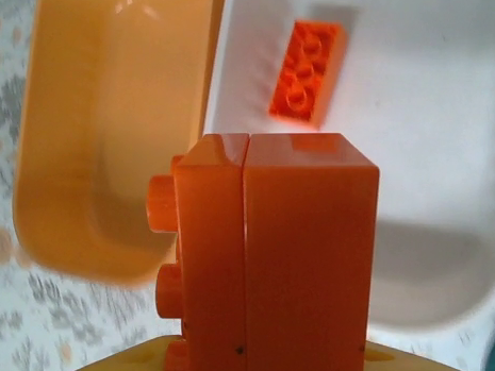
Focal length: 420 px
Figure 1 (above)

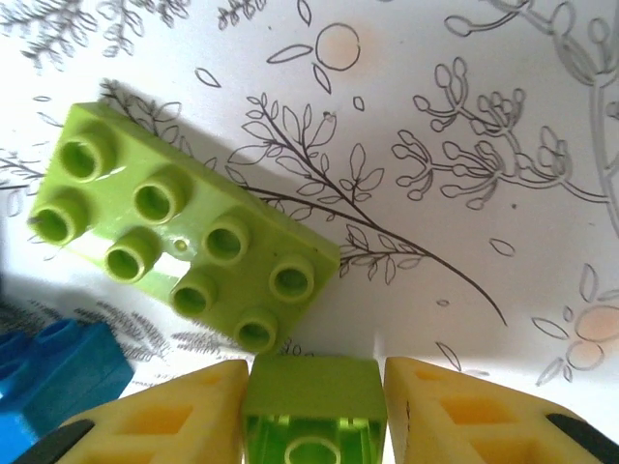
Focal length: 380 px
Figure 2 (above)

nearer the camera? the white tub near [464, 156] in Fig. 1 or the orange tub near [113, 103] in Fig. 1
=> The white tub.
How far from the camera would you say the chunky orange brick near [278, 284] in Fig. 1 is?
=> 0.061 m.
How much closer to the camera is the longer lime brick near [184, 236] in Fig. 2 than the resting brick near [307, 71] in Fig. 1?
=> 0.179 m.
